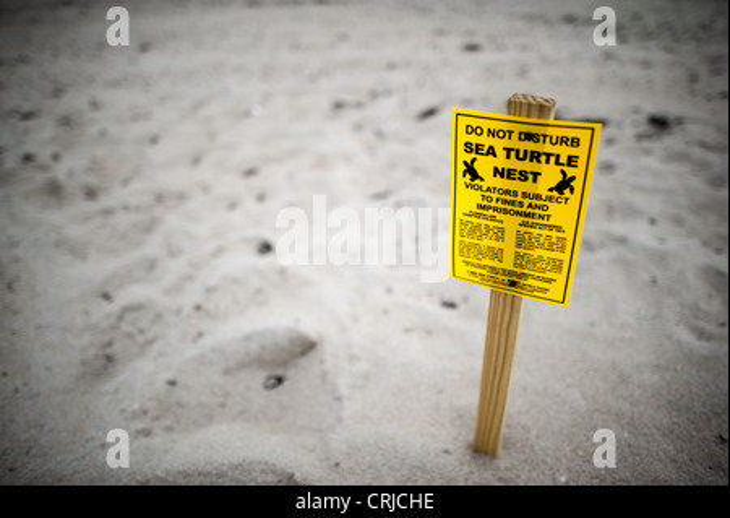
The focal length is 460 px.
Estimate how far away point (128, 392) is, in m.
1.070
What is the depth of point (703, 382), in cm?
104.3
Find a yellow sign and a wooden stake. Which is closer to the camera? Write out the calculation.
Yellow sign: at (519, 202), depth ≈ 67.4 cm
Wooden stake: at (503, 325), depth ≈ 77.6 cm
Comparison: 67.4 < 77.6
Closer to the camera: yellow sign
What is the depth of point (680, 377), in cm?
105.7
